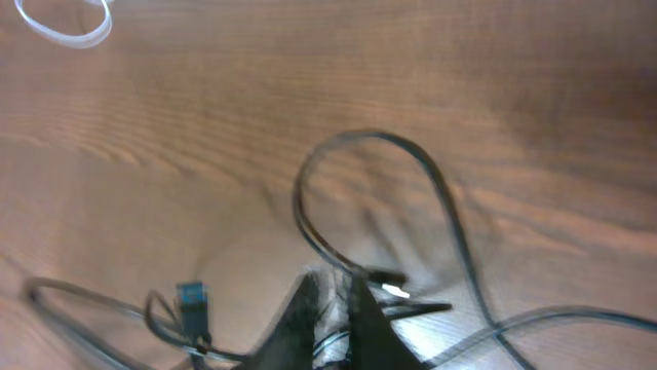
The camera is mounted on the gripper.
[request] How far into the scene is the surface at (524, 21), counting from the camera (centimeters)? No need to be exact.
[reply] 24
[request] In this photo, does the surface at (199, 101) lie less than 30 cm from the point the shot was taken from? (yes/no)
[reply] no
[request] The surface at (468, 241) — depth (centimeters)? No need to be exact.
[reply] 24
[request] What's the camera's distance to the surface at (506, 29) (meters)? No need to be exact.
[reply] 0.24
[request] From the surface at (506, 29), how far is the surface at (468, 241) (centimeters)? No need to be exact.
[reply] 16
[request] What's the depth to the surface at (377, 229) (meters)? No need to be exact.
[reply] 0.27
